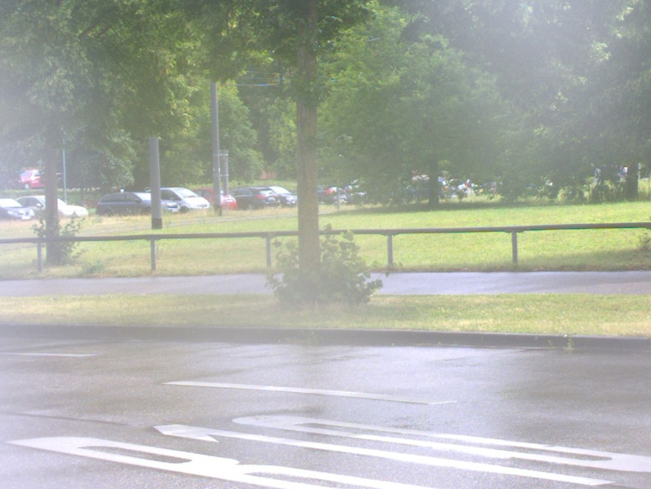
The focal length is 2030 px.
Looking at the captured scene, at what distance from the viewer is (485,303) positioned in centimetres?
2436

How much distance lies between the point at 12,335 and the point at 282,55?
5425 mm

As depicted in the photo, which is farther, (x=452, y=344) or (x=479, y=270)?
(x=479, y=270)

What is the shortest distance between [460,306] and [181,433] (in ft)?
37.2

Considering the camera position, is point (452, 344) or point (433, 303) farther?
point (433, 303)

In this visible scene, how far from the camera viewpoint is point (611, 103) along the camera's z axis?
2967 cm

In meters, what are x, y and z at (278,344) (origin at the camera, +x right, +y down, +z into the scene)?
(-0.50, 1.07, 21.70)

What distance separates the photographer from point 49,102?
37.1 m

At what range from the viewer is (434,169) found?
230 feet

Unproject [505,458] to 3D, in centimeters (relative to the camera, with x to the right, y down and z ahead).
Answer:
(101, 120, 1143)

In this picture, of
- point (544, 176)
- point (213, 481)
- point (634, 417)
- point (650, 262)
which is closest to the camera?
point (213, 481)

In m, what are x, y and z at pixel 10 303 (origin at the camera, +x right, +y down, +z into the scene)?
(-4.46, 0.83, 28.77)

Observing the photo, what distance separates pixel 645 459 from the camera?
37.2ft

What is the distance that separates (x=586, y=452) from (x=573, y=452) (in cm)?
16

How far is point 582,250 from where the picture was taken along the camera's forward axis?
108 ft

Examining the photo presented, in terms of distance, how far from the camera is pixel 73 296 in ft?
95.8

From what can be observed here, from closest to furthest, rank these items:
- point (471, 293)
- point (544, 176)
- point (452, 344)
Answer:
point (452, 344), point (471, 293), point (544, 176)

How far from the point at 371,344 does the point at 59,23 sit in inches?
634

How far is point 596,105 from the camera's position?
30.3 metres

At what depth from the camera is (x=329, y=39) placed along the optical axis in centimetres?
2457

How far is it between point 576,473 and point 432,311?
12.9m

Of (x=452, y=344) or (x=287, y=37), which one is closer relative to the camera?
(x=452, y=344)

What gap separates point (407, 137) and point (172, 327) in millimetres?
46533
